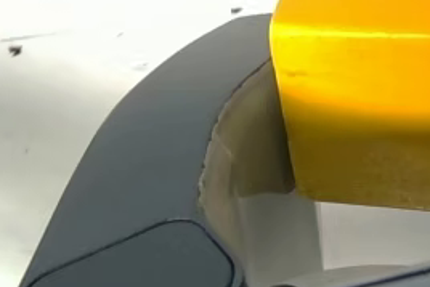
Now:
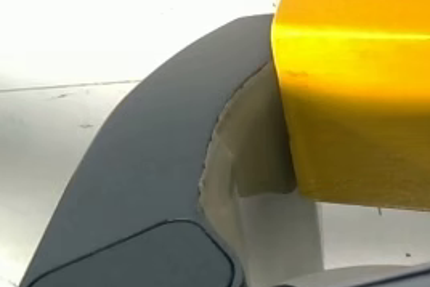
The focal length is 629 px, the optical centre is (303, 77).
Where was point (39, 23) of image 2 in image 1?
out of view
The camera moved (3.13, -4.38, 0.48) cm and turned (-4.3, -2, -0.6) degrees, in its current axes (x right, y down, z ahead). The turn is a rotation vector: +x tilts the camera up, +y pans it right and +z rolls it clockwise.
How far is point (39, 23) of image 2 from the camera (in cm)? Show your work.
In image 1: out of view, so can't triangulate
Depth by eye ~ 22.6 cm
